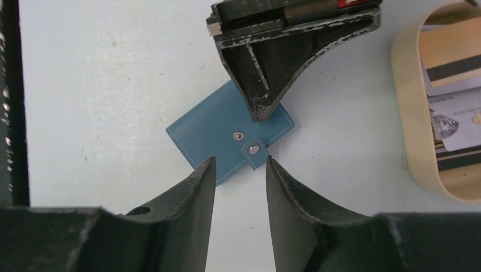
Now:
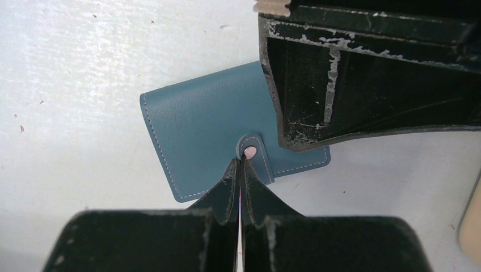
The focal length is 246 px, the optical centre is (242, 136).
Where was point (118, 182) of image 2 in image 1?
[151, 185]
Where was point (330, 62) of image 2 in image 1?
[249, 51]
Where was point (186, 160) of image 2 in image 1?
[195, 148]
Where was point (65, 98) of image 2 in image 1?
[112, 131]
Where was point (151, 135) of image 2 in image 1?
[170, 135]
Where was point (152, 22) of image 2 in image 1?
[162, 74]
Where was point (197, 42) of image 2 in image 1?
[189, 79]
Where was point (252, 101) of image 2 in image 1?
[228, 100]
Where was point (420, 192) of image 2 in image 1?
[367, 145]
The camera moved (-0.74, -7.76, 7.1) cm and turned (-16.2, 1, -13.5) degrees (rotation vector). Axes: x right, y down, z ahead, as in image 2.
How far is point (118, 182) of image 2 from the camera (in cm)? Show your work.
Match in image 1: (151, 185)
Lens distortion: small
With the camera's turn undone = (151, 185) rotated by (16.2, -1, 13.5) degrees = (146, 92)
Shift in y = 92 - 182 = -90 px
Pixels from centre = 92 - 136 = -44 px
Depth = (focal length * move down - pixels from centre * move ahead) / shift = (246 * (-7.76) - (-44) * 7.1) / (-90) = (-1908.96 - (-312.4)) / (-90) = -1596.56 / (-90) = 17.7 cm
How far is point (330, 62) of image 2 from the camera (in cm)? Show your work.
Match in image 1: (249, 51)
Lens distortion: small
With the camera's turn undone = (249, 51) rotated by (16.2, -1, 13.5) degrees = (277, -33)
Shift in y = -33 - 62 = -95 px
Pixels from centre = -33 - 136 = -169 px
Depth = (focal length * move down - pixels from centre * move ahead) / shift = (246 * (-7.76) - (-169) * 7.1) / (-95) = (-1908.96 - (-1199.9)) / (-95) = -709.06 / (-95) = 7.5 cm
